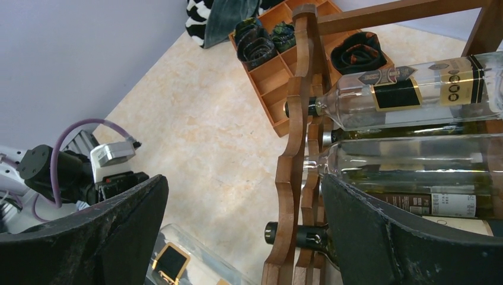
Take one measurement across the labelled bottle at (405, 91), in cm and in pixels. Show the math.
Real span ~ 7.4 cm
Opposite edges: (403, 67), (410, 125)
Apparent span = sqrt((410 - 403)**2 + (125 - 67)**2) = 58 px
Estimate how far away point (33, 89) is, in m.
0.729
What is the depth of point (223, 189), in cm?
56.4
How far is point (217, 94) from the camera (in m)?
0.697
